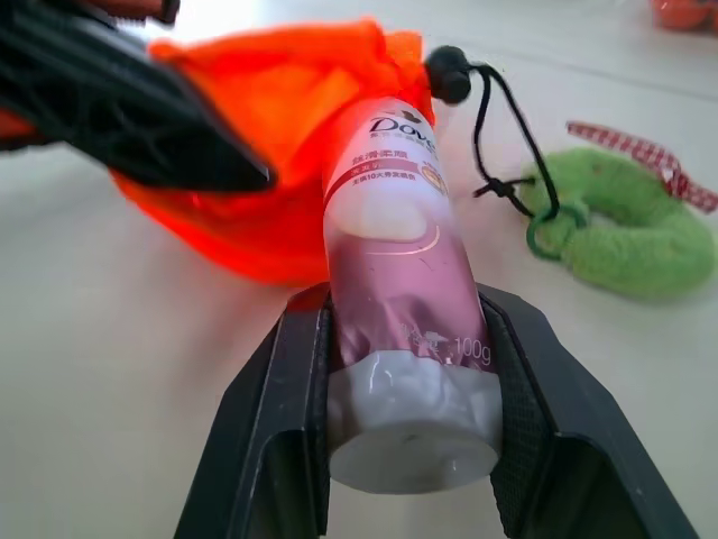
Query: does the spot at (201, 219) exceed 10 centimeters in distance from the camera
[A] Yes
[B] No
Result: A
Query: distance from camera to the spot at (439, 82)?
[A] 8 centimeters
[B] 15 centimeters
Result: B
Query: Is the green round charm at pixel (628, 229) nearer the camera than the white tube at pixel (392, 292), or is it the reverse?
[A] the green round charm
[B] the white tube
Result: B
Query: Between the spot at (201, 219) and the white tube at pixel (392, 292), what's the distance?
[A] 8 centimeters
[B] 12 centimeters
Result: A
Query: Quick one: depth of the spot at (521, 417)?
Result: 6 centimeters.
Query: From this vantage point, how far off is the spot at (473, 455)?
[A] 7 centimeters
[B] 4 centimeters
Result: A
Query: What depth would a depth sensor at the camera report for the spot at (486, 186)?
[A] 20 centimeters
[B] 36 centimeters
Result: A
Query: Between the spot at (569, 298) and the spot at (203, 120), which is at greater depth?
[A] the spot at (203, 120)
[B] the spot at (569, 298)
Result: B
